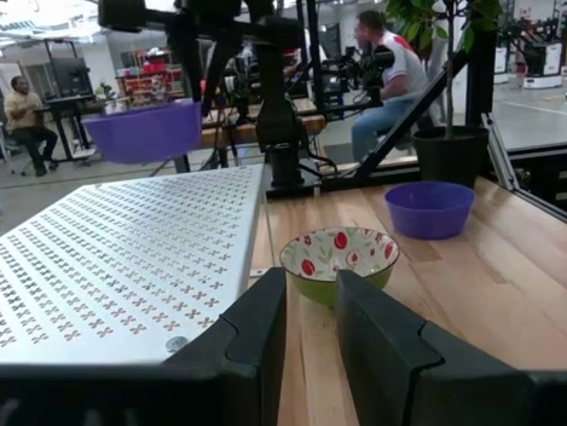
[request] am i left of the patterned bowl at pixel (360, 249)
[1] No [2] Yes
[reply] 2
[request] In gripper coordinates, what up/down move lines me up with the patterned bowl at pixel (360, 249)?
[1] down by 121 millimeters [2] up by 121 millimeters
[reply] 1
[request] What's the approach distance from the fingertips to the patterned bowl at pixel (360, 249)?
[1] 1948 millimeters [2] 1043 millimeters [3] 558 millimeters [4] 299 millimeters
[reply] 4
